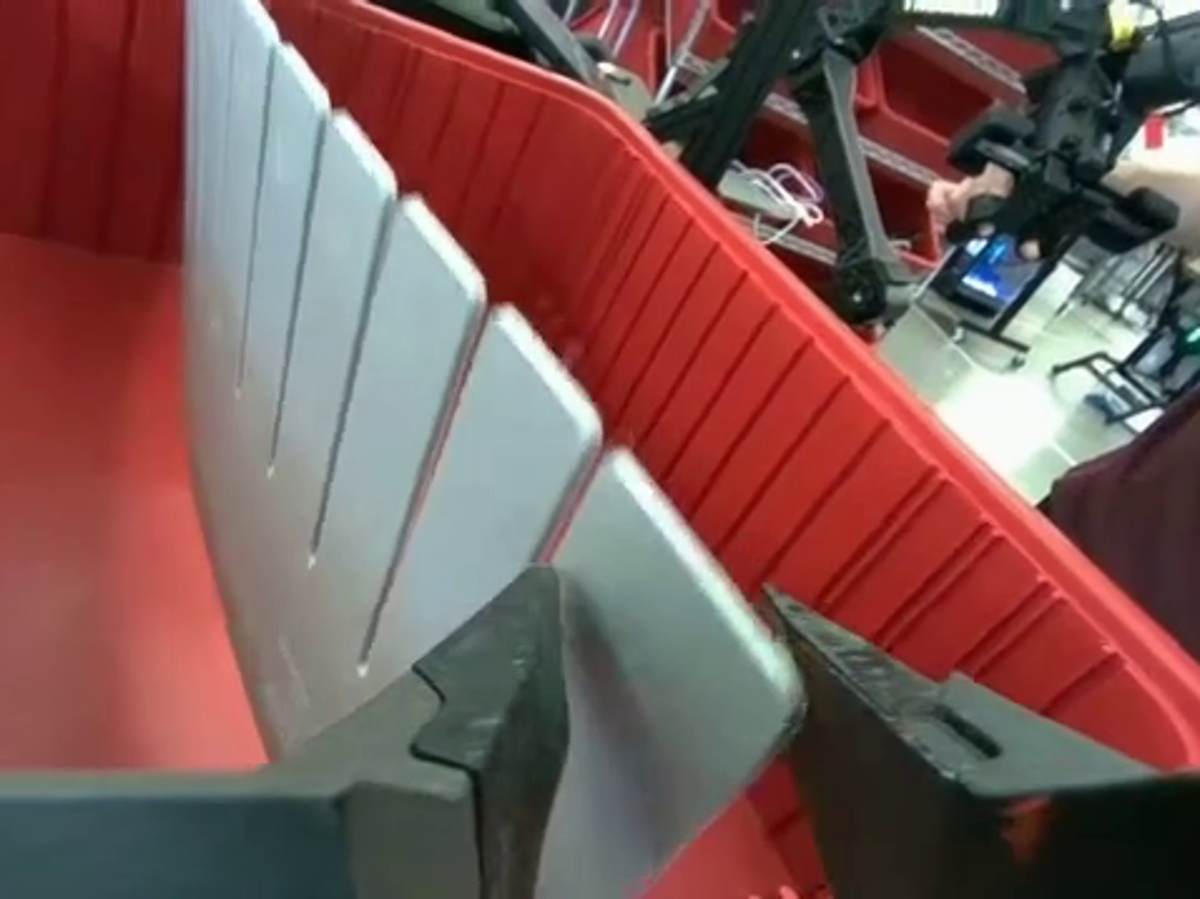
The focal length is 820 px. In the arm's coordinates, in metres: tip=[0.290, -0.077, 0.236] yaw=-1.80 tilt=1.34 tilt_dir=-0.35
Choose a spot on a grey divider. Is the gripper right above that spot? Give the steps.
Grey divider: pixel (641, 764)
Spot straight below the gripper: (611, 660)
Error right in the picture ≈ 0.005 m
Error up in the picture ≈ -0.013 m
Picture right, in the arm's axes = (cos(yaw), sin(yaw)) = (cos(-1.80), sin(-1.80)) = (-0.227, -0.974)
Picture up, in the arm's axes = (-sin(yaw), cos(yaw)) = (0.974, -0.227)
Move = error right × picture right + error up × picture up = 0.005 × (-0.227, -0.974) + (-0.013) × (0.974, -0.227) = (-0.014, -0.002) m
Goal = tip + move = (0.290, -0.077) + (-0.014, -0.002) = (0.276, -0.079) m
Length of the move = √((-0.014)² + (-0.002)²) = 0.014 m
Lined up (within 0.02 m)? 0.014 < 0.02, so yes
